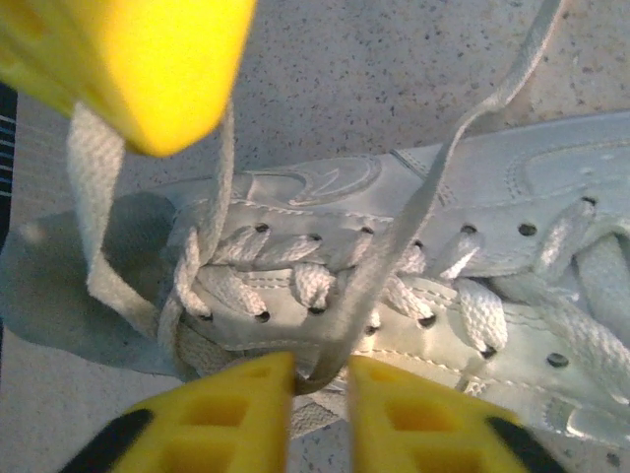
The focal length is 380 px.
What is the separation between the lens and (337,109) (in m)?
0.21

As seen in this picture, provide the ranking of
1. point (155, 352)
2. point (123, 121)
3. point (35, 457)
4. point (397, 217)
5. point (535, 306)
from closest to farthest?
1. point (123, 121)
2. point (535, 306)
3. point (397, 217)
4. point (155, 352)
5. point (35, 457)

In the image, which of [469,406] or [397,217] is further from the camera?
[397,217]

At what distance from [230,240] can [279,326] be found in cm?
2.4

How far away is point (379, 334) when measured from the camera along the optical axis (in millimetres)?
89

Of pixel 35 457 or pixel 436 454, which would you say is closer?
pixel 436 454

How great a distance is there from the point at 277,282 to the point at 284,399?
2.4 cm

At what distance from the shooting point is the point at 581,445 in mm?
127

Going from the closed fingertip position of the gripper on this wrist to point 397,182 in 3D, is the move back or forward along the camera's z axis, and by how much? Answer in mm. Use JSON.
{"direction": "forward", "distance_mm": 21}

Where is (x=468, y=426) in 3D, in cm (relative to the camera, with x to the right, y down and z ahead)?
(2.5, 3.1, 6.2)

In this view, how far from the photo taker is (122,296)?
3.38 inches

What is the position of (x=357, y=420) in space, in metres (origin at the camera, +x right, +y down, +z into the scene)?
(0.008, 0.033, 0.069)

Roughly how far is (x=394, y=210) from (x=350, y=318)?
0.114 ft

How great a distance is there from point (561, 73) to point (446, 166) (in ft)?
0.26

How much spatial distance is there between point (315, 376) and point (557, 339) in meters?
0.05

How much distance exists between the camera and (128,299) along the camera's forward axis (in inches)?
3.45

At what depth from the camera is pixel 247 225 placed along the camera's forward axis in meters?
0.10

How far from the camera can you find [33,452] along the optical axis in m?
0.34

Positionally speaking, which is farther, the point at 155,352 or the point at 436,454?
the point at 155,352

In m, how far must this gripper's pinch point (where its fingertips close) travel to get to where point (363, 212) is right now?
0.04

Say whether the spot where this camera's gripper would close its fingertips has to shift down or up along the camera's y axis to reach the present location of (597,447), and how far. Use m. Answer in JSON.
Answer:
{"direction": "down", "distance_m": 0.035}

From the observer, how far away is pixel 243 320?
91mm

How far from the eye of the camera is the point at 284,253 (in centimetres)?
8.8

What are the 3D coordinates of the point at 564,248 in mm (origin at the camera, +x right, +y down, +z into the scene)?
(53, 3, 80)

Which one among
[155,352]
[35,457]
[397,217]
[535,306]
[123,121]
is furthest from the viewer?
[35,457]

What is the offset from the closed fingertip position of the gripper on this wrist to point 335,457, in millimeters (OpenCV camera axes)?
(8, 68, 83)

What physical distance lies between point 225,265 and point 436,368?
54 millimetres
